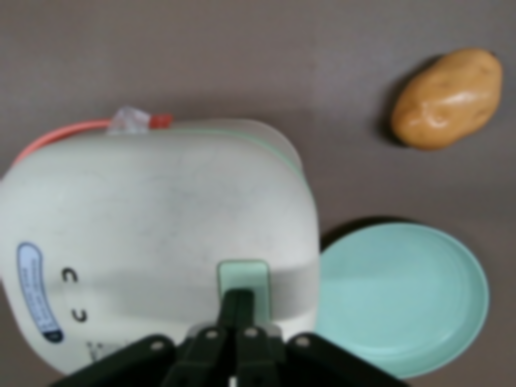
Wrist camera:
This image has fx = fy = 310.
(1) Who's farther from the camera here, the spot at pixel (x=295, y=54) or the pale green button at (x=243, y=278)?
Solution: spot at pixel (x=295, y=54)
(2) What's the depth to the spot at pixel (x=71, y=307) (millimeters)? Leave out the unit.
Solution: 168
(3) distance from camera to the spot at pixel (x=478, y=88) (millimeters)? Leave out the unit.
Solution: 237
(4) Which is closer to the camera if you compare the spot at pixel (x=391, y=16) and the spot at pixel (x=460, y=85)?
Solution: spot at pixel (x=460, y=85)
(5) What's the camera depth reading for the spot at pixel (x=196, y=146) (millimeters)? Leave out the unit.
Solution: 150
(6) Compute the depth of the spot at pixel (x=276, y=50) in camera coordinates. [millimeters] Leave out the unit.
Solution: 292
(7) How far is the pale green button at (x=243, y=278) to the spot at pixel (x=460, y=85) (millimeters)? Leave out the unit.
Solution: 223
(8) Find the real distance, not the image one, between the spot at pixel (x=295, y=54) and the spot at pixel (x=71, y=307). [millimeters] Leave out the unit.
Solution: 267
